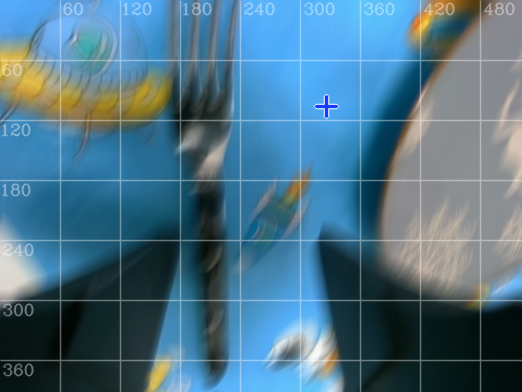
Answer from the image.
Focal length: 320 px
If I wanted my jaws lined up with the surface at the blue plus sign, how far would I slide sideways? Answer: 3.6 centimetres right
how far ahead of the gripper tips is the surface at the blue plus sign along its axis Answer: 4.3 centimetres
